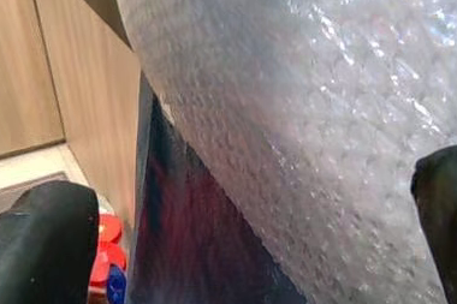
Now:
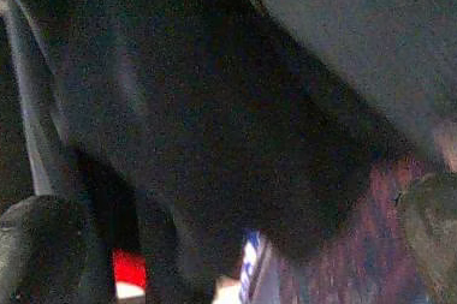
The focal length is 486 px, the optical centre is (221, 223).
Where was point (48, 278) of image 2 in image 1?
on the gripper
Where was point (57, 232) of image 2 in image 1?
on the gripper
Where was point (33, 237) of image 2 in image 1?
on the gripper
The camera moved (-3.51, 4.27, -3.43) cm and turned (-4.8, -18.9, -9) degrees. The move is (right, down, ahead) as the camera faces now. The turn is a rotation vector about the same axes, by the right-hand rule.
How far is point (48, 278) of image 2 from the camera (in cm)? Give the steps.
Same point in image 1: it moves with the camera, so can't triangulate
Estimated depth ≈ 7.2 cm
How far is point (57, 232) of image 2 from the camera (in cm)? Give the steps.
Same point in image 1: it moves with the camera, so can't triangulate
Estimated depth ≈ 7.9 cm
